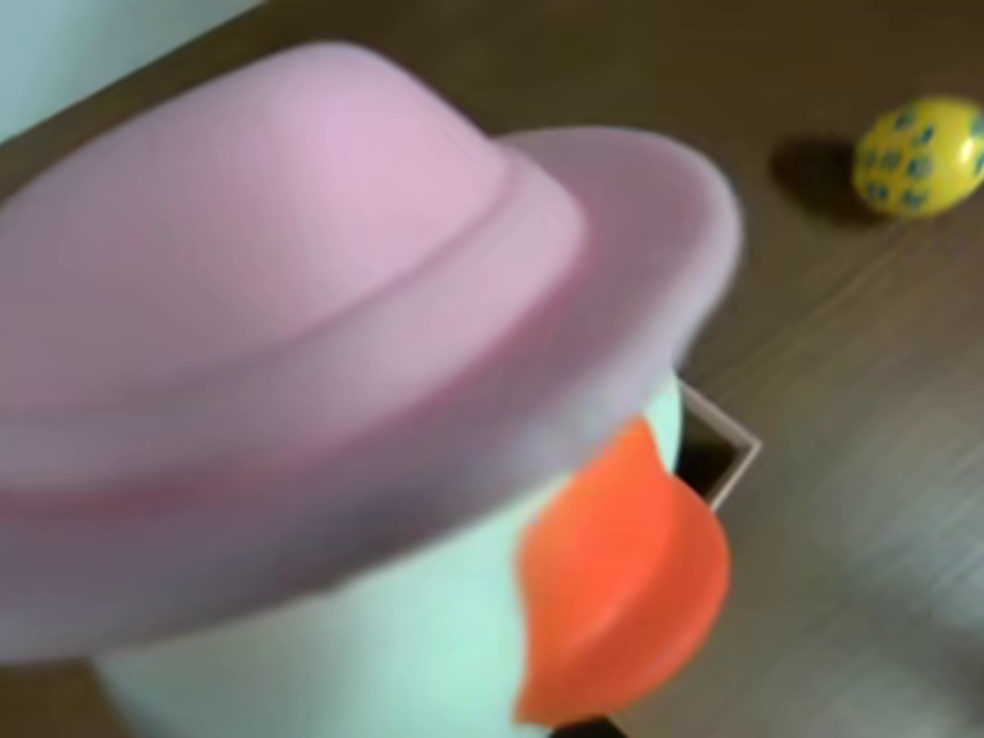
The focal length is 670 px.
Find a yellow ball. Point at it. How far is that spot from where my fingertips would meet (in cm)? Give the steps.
Where the fingertips would meet: at (403, 606), depth ~ 9.5 cm
Yellow ball: at (925, 154), depth ~ 36.9 cm
Ahead = object depth - fingertip depth = 36.9 - 9.5 = 27.4 cm
Right of the fingertips ~ 29.0 cm
Down from the fingertips ~ -15.5 cm
Total distance = sqrt(ahead**2 + right**2 + down**2) = sqrt(27.4**2 + 29.0**2 + (-15.5)**2) = 42.8 cm
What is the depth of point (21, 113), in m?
0.441
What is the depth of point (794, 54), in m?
0.467
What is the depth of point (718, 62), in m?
0.465
